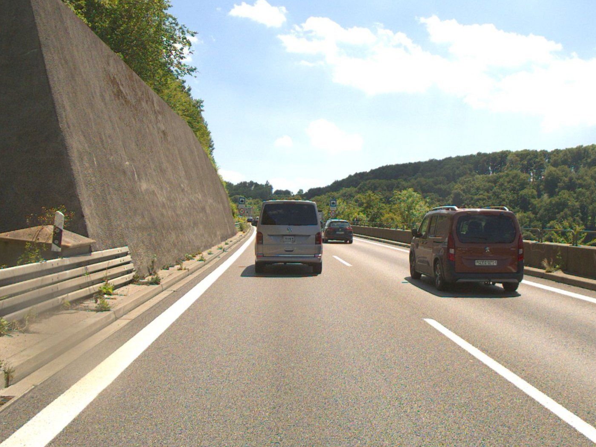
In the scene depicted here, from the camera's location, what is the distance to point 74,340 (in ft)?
26.7

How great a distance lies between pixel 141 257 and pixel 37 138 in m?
4.29

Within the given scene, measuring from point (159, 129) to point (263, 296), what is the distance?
42.1 ft

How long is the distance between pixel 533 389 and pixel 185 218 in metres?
19.6

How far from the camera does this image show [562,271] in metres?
17.9

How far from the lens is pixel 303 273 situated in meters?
19.4

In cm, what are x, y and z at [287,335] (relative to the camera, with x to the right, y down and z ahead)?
(-14, 141, 915)

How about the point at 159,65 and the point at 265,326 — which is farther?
the point at 159,65

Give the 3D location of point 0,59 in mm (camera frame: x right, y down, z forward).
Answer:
(-5295, -2784, 12295)

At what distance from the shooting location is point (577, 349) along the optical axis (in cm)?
852

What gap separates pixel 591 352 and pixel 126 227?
10168 mm

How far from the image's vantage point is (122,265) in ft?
44.8

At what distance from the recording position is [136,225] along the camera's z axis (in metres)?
16.3

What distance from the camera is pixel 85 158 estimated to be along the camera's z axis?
13458 mm

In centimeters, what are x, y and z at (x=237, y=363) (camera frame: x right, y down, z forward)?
(-64, 140, 726)

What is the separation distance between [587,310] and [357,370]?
23.0 feet

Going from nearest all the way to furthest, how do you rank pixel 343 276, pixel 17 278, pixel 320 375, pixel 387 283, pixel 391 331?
pixel 320 375 → pixel 17 278 → pixel 391 331 → pixel 387 283 → pixel 343 276

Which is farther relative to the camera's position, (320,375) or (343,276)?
(343,276)

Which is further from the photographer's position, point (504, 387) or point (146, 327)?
point (146, 327)

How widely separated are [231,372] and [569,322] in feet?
20.9

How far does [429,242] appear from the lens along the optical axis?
16.5 meters

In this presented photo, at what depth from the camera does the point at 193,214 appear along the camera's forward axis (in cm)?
2754

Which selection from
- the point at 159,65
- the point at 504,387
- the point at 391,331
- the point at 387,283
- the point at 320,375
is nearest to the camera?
the point at 504,387
